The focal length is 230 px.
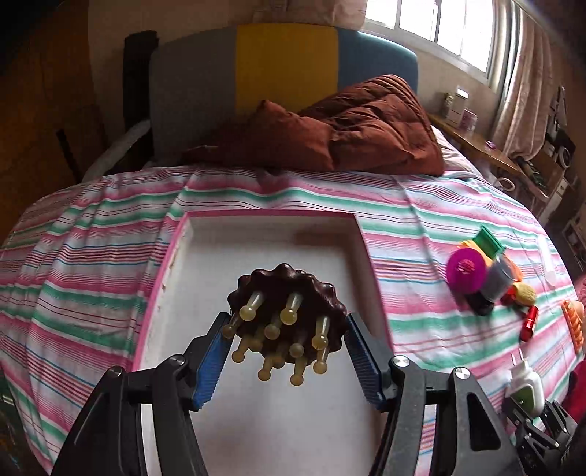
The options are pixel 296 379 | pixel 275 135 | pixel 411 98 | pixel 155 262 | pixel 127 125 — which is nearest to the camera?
pixel 296 379

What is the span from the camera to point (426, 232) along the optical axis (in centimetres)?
27.3

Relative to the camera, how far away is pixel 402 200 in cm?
32.0

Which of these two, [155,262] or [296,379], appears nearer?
[296,379]

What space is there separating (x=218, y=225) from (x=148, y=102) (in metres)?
0.89

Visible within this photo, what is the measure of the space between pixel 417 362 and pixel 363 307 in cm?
7.7

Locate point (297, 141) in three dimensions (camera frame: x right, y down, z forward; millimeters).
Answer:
(14, -170, 305)

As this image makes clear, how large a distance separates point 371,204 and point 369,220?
37mm

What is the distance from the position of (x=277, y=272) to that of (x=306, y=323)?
2.8cm

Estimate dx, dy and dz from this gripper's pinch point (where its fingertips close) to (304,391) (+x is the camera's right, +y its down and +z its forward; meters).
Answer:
(0.012, 0.068, 0.018)

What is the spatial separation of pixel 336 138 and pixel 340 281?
25.4 cm

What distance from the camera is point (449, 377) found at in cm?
6.3

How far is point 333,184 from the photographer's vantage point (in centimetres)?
32.9

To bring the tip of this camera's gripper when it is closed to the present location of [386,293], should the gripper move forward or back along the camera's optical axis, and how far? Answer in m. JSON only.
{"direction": "forward", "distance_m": 0.081}

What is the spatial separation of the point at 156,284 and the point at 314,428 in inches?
6.87

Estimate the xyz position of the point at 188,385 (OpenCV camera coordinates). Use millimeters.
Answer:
(-36, 46, 65)

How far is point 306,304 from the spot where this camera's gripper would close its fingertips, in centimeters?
3.0

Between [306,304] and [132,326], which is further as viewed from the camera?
[132,326]

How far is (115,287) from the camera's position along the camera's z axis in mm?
202

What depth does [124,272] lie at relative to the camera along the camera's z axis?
0.702ft

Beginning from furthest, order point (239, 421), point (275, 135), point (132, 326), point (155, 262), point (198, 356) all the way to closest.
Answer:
1. point (275, 135)
2. point (155, 262)
3. point (132, 326)
4. point (239, 421)
5. point (198, 356)

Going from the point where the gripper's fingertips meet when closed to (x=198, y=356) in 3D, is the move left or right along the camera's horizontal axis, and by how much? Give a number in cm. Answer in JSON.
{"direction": "left", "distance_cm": 3.5}

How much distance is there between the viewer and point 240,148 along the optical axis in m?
0.31

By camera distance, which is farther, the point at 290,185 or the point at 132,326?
the point at 290,185

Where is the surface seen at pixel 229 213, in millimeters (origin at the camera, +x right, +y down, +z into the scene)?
(-63, -46, 235)

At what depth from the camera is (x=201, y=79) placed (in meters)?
0.60

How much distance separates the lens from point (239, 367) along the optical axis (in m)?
0.16
